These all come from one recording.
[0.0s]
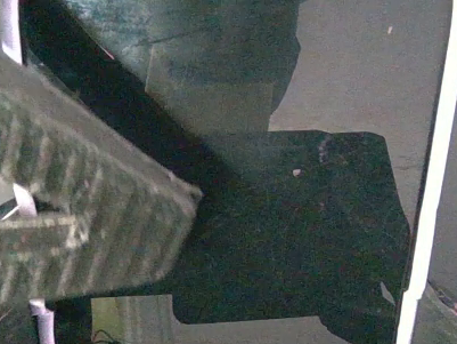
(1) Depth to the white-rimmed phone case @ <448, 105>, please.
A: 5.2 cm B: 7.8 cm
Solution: B
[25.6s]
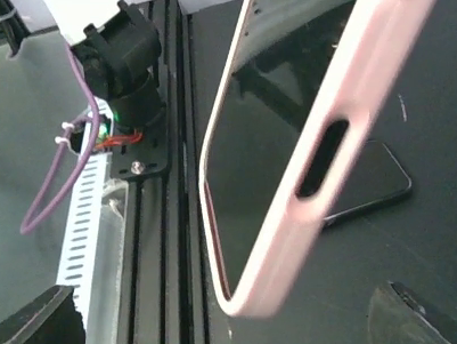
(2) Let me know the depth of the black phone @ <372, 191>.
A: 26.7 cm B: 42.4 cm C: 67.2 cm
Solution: B
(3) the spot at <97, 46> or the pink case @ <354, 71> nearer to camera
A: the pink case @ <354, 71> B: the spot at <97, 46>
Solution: A
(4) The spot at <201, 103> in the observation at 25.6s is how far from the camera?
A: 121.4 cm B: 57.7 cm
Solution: B
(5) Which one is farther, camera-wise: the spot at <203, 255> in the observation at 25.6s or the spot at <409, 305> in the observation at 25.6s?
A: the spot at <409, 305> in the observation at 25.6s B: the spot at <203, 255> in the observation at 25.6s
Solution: B
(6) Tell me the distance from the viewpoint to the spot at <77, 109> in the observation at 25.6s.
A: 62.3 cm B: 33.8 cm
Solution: A
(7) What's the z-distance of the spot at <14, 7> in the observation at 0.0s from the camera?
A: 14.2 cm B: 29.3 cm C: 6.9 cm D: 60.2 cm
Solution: C
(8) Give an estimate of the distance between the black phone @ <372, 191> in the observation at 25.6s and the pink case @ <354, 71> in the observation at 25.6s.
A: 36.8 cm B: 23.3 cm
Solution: A
